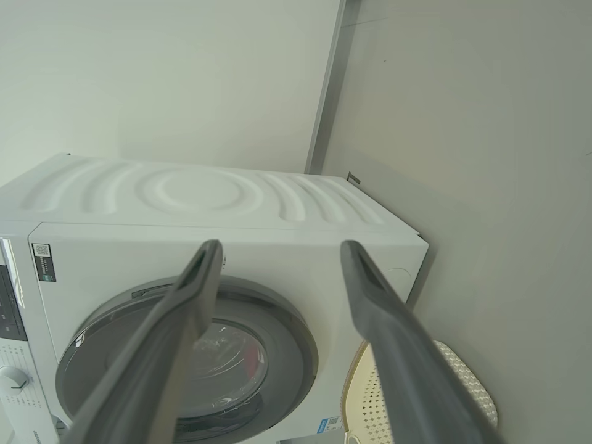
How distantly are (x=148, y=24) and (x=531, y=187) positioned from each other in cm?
89.5

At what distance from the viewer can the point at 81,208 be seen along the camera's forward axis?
462 millimetres

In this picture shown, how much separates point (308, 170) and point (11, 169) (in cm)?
88.4

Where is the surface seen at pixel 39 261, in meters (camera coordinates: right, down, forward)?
(-0.355, 0.053, 0.376)

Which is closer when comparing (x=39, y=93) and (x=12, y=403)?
(x=12, y=403)

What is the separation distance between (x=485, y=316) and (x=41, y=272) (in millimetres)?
669

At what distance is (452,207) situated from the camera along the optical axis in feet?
1.889

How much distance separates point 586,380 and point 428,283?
27.9cm

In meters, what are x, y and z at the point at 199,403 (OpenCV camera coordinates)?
(-0.217, 0.408, 0.626)

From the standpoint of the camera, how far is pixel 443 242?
1.920 ft

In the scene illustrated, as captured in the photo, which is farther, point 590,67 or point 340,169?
point 340,169

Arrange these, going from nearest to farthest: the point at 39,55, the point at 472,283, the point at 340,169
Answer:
the point at 472,283, the point at 39,55, the point at 340,169

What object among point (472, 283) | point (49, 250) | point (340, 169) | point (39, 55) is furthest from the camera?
point (340, 169)

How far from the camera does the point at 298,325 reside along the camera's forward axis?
50.3 cm

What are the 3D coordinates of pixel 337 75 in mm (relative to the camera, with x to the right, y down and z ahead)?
(128, -464, 994)

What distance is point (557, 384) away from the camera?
0.375 m

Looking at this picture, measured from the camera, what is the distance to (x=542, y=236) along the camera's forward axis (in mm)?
425

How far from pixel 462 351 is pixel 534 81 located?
0.429m

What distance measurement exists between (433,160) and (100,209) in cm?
63.3

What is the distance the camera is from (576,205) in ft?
1.284

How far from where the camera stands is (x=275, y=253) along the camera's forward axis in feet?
1.556

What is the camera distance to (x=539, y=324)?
0.408m

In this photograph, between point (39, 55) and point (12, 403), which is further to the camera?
point (39, 55)
